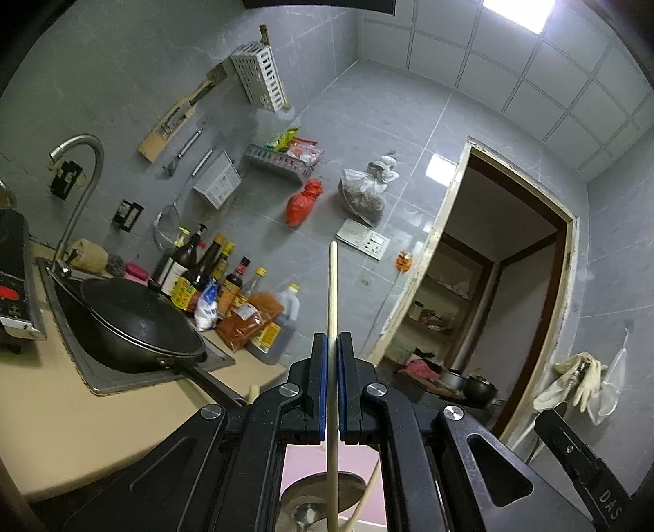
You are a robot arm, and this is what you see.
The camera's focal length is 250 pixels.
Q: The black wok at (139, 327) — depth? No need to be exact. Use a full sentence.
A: The black wok at (139, 327) has a depth from the camera of 32 cm.
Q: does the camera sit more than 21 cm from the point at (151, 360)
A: yep
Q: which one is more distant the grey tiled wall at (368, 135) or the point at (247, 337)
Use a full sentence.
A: For the grey tiled wall at (368, 135) versus the point at (247, 337), the deeper object is the grey tiled wall at (368, 135).
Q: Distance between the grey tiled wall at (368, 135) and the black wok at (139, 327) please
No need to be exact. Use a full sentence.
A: A straight line from the grey tiled wall at (368, 135) to the black wok at (139, 327) would be 104 cm long.
